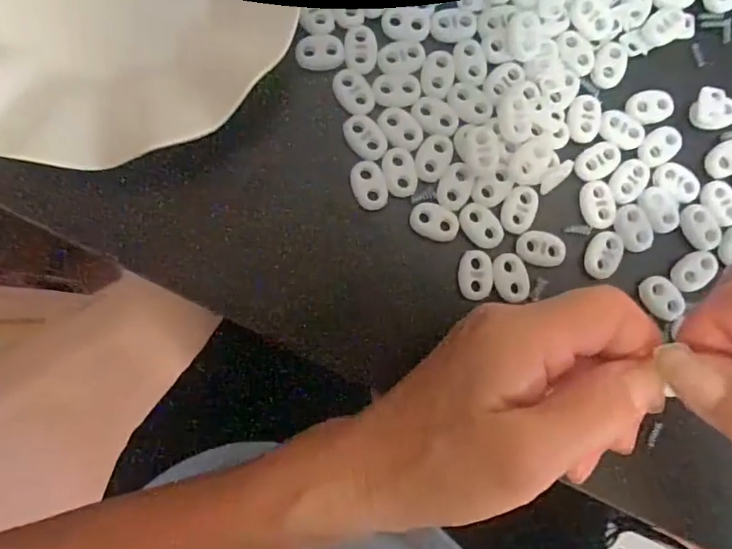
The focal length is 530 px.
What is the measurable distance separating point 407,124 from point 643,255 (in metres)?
0.126

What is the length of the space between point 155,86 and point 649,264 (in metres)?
0.239

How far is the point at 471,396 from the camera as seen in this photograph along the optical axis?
0.564 feet

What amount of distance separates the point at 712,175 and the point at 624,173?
0.152 feet

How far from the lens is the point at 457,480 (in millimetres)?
168

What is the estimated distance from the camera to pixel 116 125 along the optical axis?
0.726 feet

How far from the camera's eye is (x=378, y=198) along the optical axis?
24.1cm

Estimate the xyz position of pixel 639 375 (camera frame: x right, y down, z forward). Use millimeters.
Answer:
(92, 34, 178)

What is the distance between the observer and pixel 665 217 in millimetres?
250

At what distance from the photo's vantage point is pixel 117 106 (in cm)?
22.6

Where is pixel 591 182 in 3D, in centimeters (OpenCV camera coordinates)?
(10.7, -4.4, 25.1)

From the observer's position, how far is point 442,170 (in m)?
0.244

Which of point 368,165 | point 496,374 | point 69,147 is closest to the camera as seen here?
point 496,374

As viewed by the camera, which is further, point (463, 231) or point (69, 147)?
point (463, 231)

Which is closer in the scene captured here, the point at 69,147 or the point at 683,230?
the point at 69,147

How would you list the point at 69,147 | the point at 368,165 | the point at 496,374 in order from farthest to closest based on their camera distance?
1. the point at 368,165
2. the point at 69,147
3. the point at 496,374

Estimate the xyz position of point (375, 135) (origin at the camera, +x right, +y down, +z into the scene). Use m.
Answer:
(0.004, -0.063, 0.242)

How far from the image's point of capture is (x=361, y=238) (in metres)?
0.251

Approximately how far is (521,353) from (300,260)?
11.4cm

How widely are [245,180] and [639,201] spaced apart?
0.184 metres

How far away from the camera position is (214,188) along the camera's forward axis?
23.1cm

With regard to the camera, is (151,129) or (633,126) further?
(633,126)
